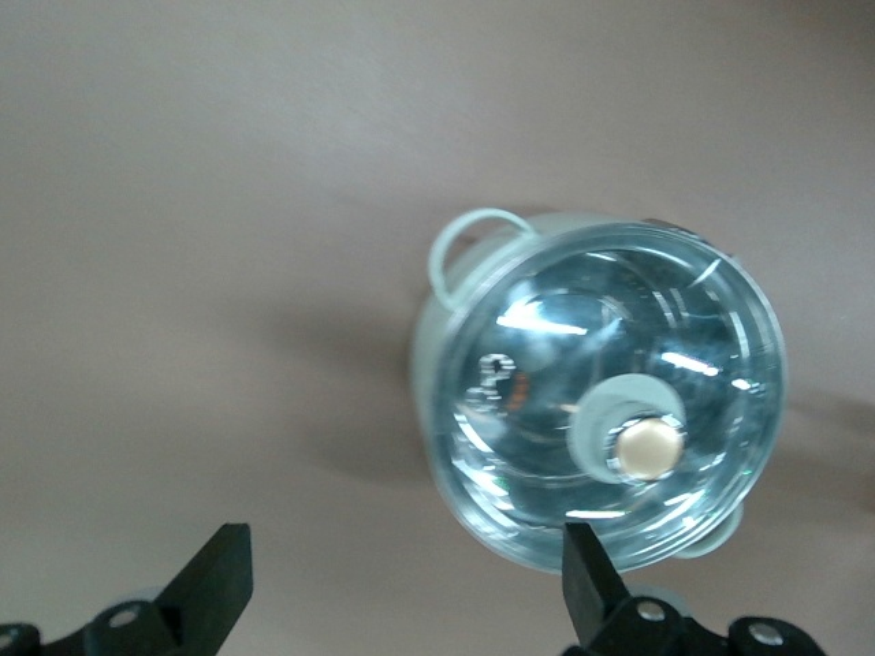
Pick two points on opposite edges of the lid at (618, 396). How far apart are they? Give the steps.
Real size ≈ 24.1 cm
Edges: (430, 400), (783, 393)
Apparent size = √((783 − 430)² + (400 − 393)²) = 353 px
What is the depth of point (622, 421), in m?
0.288
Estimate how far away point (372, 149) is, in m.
0.423
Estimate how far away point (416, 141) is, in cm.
42.5
